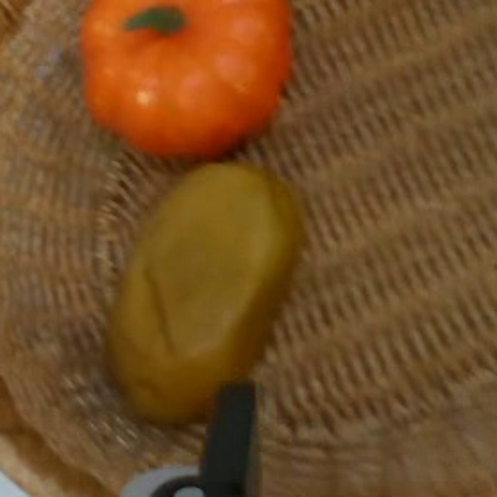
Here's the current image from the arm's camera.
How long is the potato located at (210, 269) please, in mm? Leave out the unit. 89
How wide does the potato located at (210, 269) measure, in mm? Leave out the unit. 50
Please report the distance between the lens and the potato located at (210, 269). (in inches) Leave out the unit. 13.5
